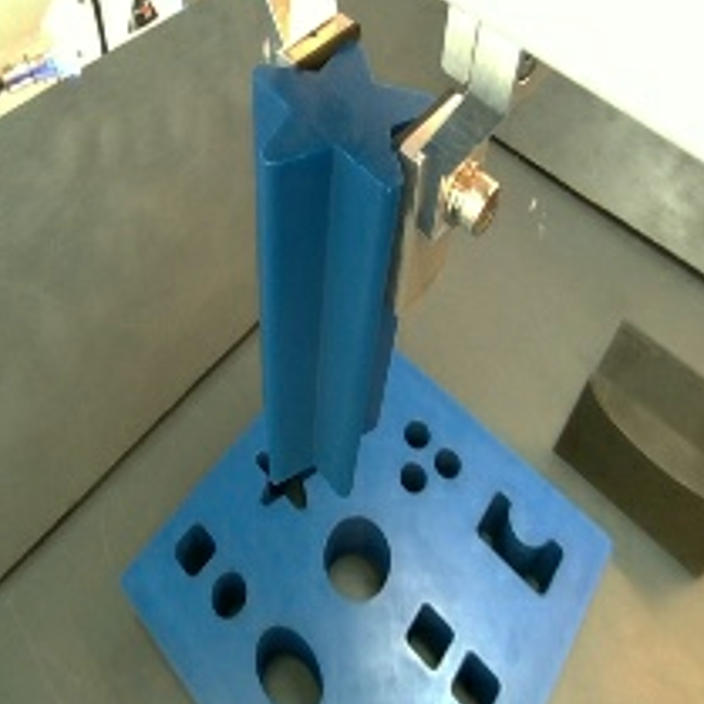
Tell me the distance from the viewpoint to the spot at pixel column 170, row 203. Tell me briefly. 43.3 cm, roughly.
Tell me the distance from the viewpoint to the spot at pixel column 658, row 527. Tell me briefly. 40.0 cm, roughly.
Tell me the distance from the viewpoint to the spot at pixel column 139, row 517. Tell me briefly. 40.0 cm, roughly.
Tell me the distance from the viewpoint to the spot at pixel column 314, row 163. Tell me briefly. 11.5 cm, roughly.
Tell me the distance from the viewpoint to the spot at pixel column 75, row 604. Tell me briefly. 36.7 cm, roughly.
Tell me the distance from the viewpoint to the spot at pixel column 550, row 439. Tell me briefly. 44.6 cm, roughly.
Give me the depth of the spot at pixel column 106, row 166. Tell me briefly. 40.3 cm or so.
